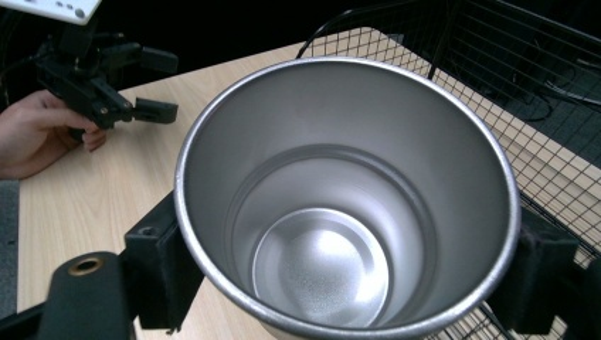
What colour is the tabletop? The tabletop is light brown.
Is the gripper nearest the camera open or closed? Open, around the cup
Give me the range from the camera to the shiny steel cup located at column 340, row 206. (Unit: metres) 0.124 meters
distance the surface at column 557, row 16 and the surface at column 340, row 268
(Unit: metres) 1.674 meters
What's the 3D distance the shiny steel cup located at column 340, row 206 to the surface at column 362, row 216, in metres? 0.009 meters
Camera distance of the surface at column 46, row 133, in metres? 0.321 meters
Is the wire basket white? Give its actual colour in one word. Black
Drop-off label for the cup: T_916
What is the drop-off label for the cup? T_916
